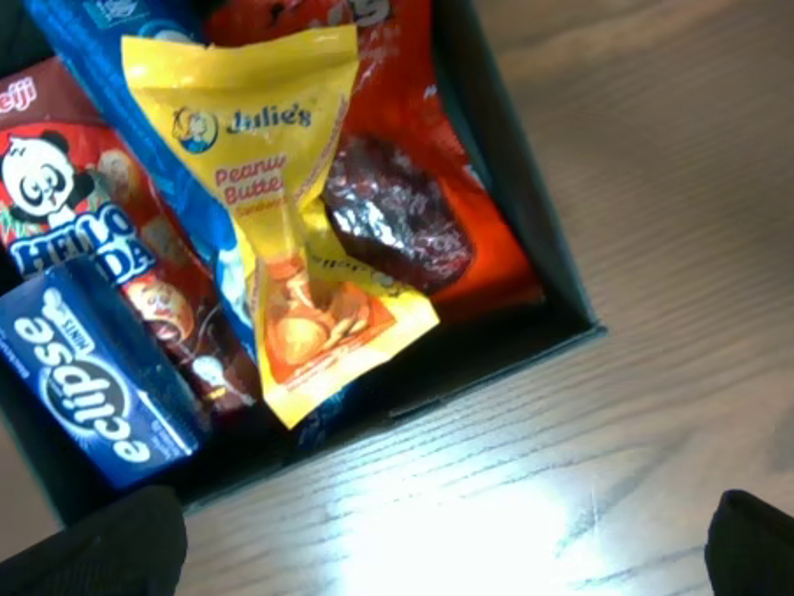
Checking the blue mint packet at pixel (97, 380) against the red panda packet at pixel (51, 194), the one nearer my gripper is the blue mint packet.
The yellow biscuit packet at pixel (297, 210) is located 11.4 centimeters from the end effector's fingertips.
